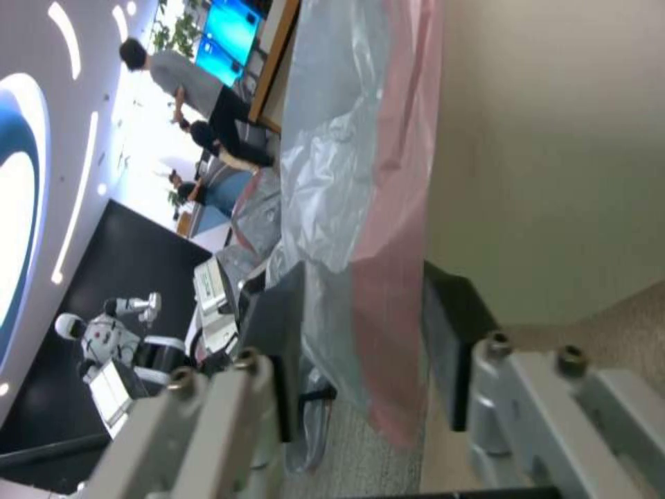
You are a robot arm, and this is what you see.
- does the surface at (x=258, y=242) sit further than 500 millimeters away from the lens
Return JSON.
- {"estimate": true}
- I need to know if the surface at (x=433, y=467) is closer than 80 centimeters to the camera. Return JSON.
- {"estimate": true}
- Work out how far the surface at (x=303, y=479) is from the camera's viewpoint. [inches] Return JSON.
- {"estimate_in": 37.8}
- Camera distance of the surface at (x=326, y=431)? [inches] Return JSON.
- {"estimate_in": 36.2}
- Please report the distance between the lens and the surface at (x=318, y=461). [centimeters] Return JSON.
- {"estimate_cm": 90.7}
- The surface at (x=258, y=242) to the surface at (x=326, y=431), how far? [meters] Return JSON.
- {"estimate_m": 0.478}
